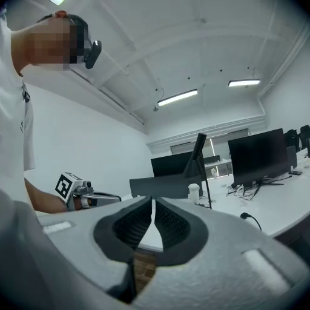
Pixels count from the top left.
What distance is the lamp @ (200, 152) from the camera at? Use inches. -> 19.2in.
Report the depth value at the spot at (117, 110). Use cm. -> 271.6cm.
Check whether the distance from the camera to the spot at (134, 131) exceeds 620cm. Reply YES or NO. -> NO.
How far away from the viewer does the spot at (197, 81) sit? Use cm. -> 237.5cm.
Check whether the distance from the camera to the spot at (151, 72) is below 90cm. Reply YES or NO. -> NO.
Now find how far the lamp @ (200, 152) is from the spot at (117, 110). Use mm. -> 3062mm.
